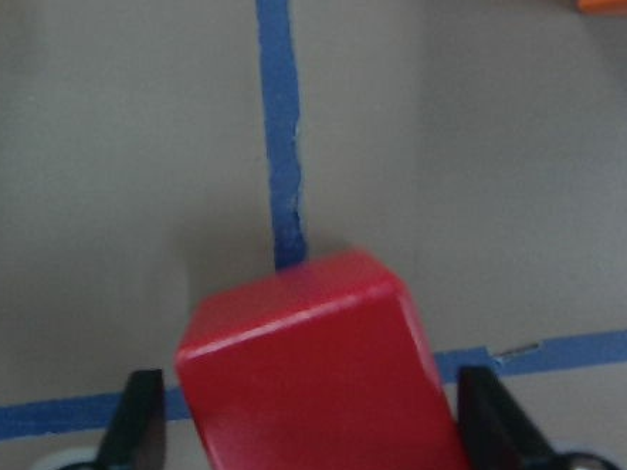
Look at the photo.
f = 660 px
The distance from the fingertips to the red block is 3.0cm.
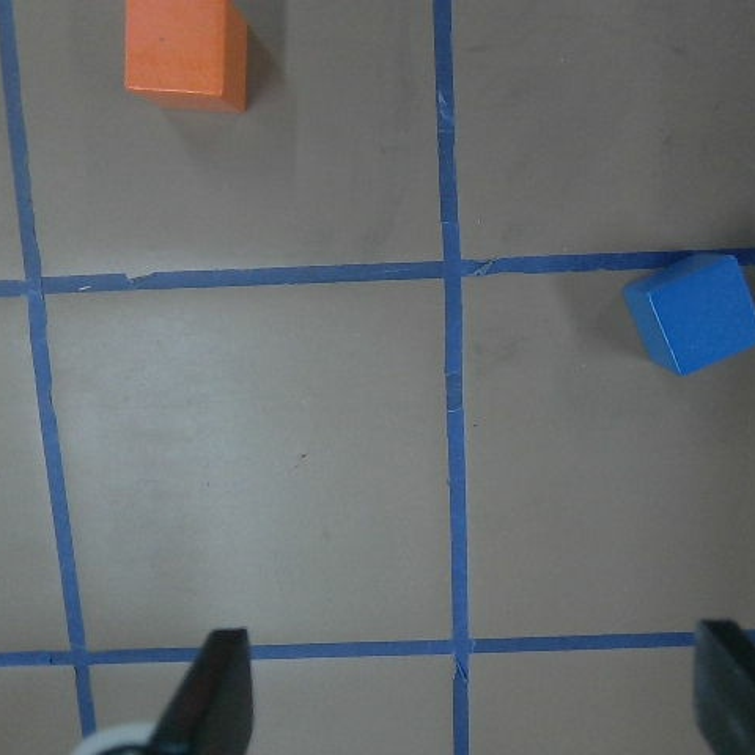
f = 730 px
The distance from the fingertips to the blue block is 27.0cm.
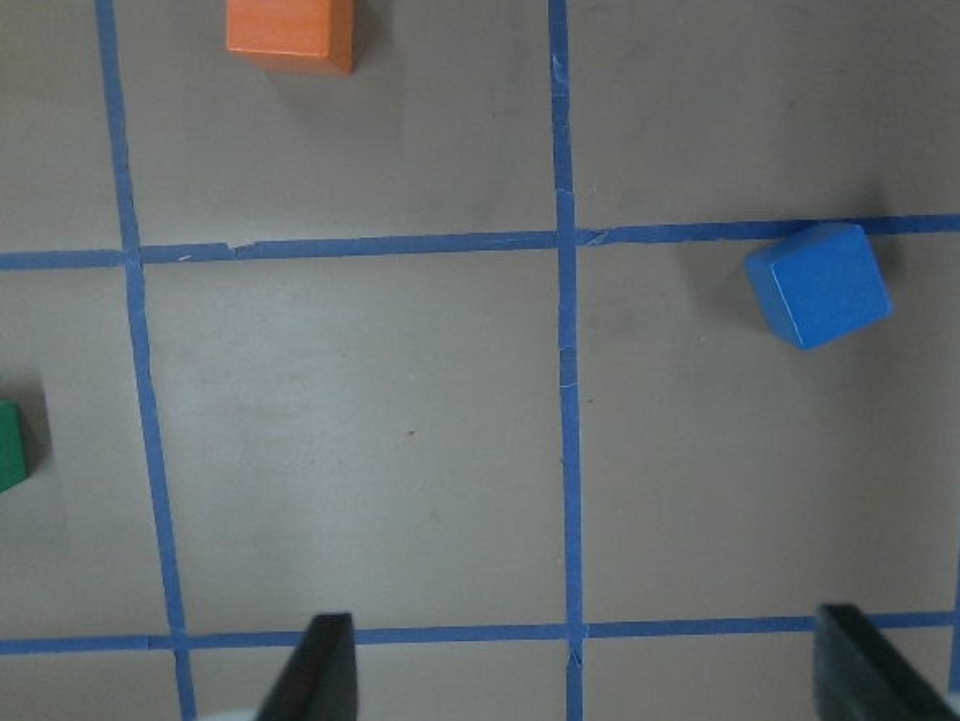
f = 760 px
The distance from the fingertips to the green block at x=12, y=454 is 41.3cm.
